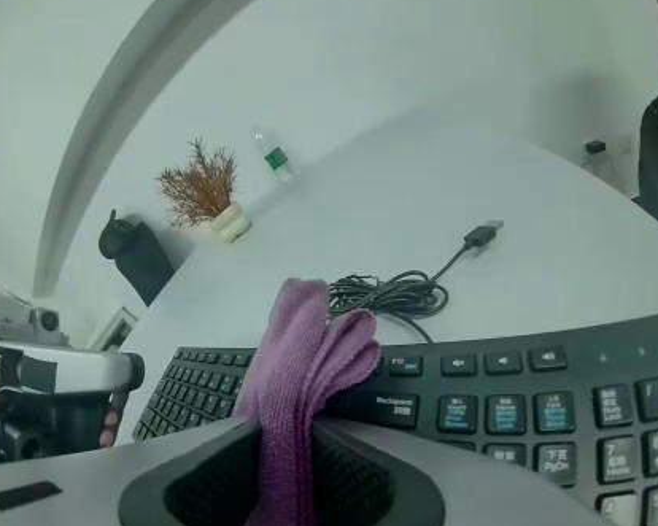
Need depth of the cloth from the camera. In inches, please.
The camera is 3.9 inches from the cloth.
Give me the range from the camera to pixel (463, 401). In inches, please.
3.4 inches from the camera.
